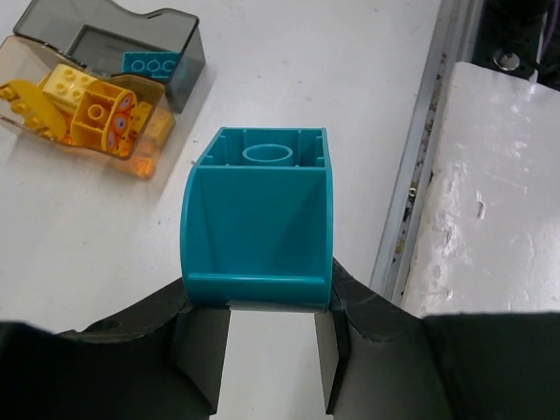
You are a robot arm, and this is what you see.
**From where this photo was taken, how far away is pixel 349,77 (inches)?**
16.7 inches

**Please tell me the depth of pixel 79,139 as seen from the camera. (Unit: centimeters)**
33.5 centimeters

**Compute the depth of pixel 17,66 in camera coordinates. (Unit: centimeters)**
36.4 centimeters

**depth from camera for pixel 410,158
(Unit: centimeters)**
40.1 centimeters

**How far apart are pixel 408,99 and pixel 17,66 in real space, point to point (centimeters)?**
40.2 centimeters

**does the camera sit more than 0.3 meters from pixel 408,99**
Yep

